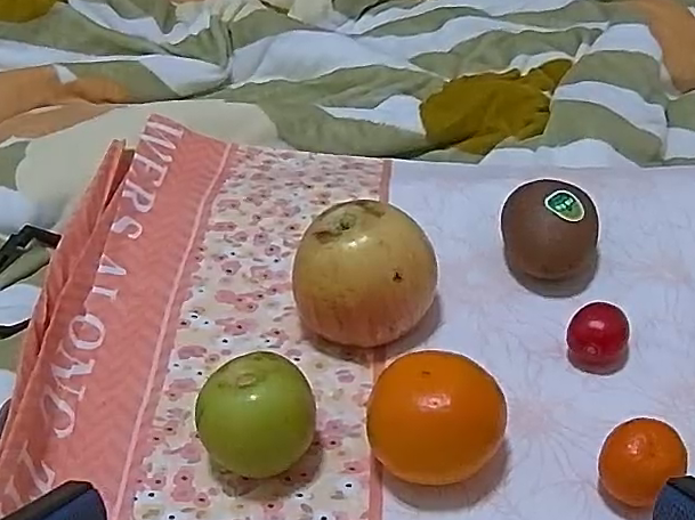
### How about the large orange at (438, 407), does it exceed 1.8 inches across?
yes

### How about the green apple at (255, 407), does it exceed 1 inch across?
yes

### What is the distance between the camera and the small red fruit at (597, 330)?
15.6 inches

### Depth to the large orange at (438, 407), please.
13.3 inches

